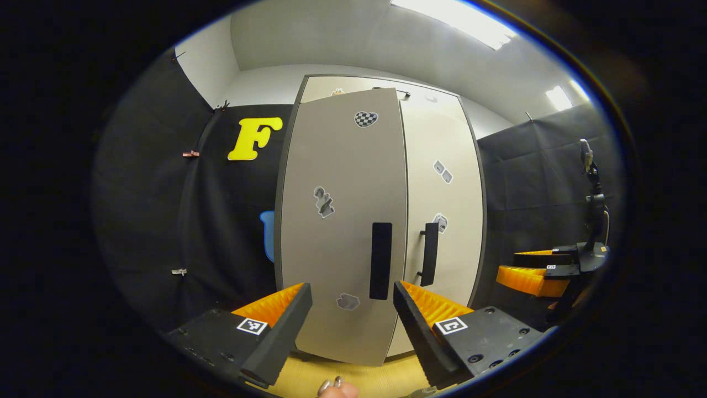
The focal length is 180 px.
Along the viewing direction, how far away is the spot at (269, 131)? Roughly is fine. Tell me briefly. The camera is separated from the spot at (269, 131) by 79 centimeters.
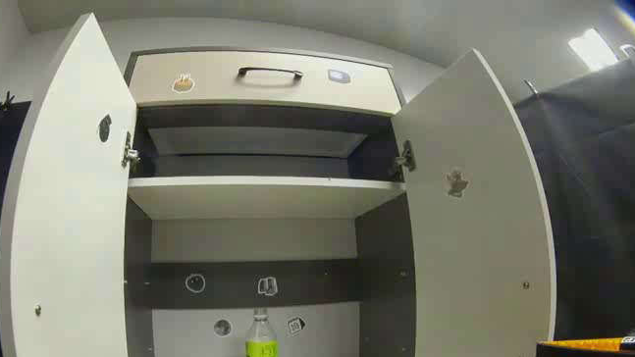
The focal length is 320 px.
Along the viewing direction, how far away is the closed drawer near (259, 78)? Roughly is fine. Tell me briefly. The camera is separated from the closed drawer near (259, 78) by 56 centimeters.
